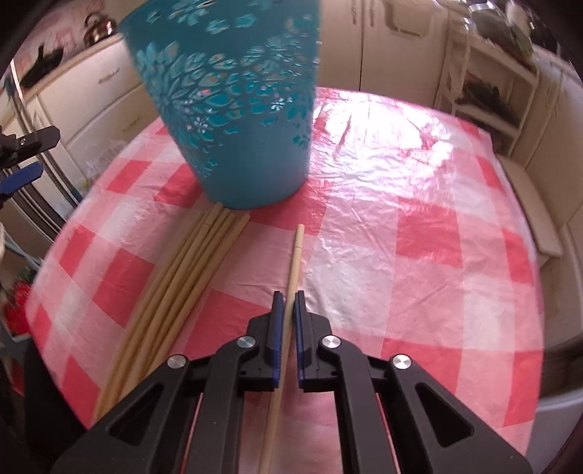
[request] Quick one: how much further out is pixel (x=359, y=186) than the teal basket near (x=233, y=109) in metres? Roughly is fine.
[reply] 0.08 meters
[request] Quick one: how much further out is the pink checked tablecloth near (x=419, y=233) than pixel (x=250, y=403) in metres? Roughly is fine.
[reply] 0.05 meters
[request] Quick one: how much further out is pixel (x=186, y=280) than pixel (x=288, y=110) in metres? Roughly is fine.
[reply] 0.03 meters
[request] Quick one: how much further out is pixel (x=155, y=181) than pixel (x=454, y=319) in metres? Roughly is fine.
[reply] 0.10 meters
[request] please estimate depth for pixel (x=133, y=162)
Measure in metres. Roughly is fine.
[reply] 0.23 meters
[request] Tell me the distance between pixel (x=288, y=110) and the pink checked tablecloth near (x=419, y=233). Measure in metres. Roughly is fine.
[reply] 0.12 meters
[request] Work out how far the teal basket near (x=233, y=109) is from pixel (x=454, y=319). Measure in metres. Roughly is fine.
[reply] 0.18 meters
